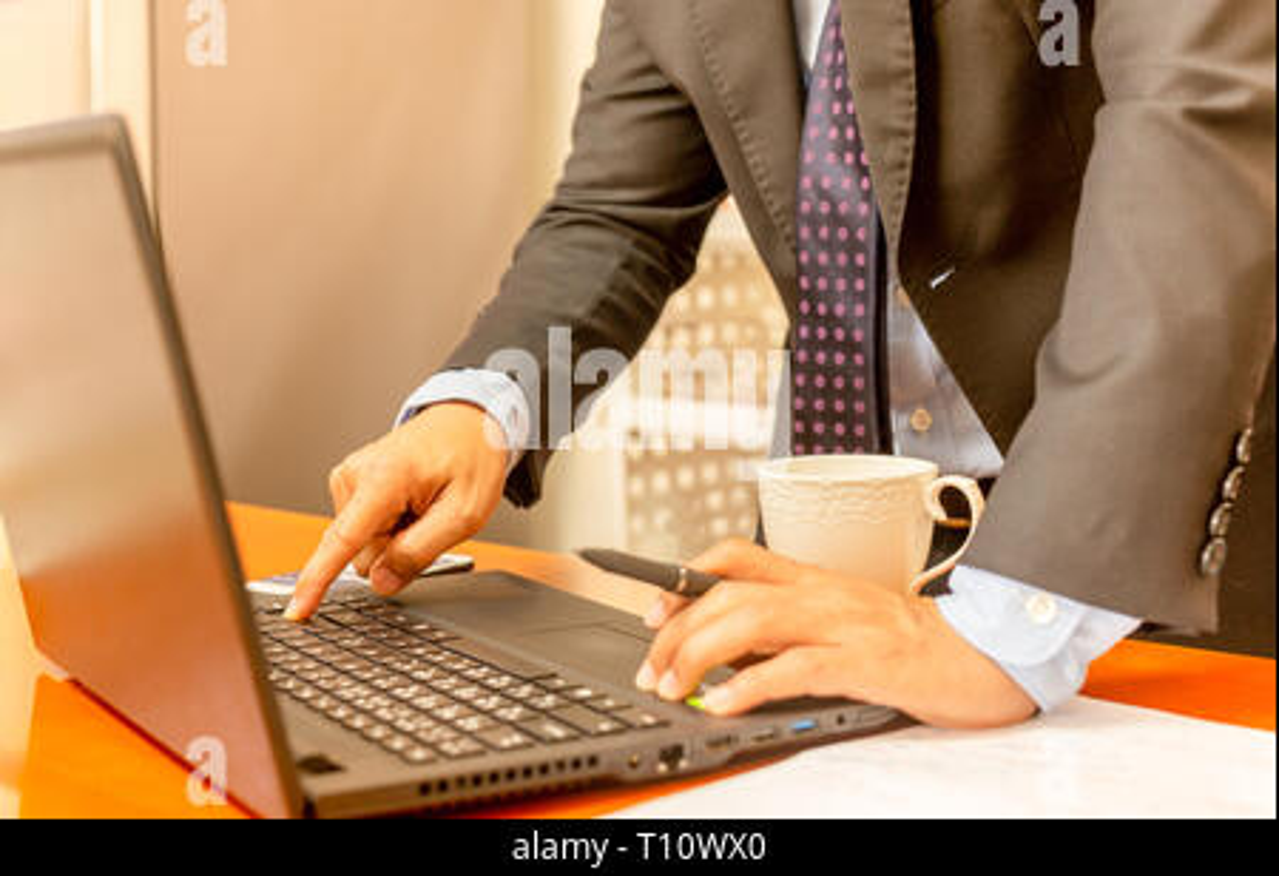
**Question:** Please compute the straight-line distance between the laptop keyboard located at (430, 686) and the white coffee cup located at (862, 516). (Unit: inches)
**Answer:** 9.2 inches.

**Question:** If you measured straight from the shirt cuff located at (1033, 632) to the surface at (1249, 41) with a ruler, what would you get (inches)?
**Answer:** 11.2 inches.

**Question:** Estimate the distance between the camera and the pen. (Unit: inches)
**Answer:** 37.2 inches.

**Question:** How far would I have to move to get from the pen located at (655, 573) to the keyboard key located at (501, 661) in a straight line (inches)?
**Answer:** 3.6 inches.

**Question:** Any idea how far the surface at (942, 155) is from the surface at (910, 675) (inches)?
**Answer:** 16.9 inches.

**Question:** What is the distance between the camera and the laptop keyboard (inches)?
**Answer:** 36.9 inches.

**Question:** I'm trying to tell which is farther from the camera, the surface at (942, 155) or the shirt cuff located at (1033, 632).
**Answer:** The surface at (942, 155).

